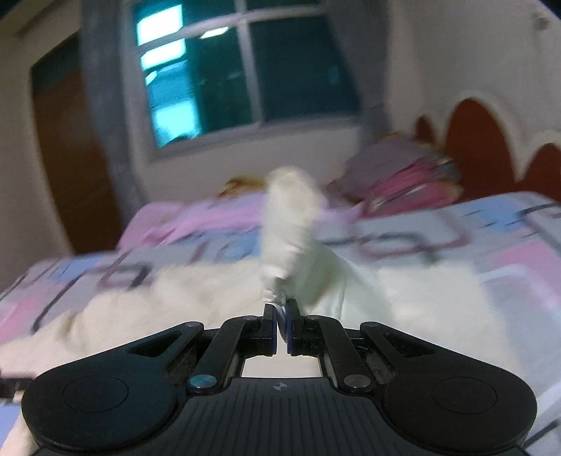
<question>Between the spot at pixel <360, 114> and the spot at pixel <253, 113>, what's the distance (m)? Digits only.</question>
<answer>0.77</answer>
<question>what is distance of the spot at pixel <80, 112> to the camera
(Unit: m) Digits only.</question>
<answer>1.41</answer>
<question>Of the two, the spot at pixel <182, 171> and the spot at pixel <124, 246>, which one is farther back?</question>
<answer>spot at pixel <182, 171></answer>
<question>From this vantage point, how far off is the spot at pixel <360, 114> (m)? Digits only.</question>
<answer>1.65</answer>
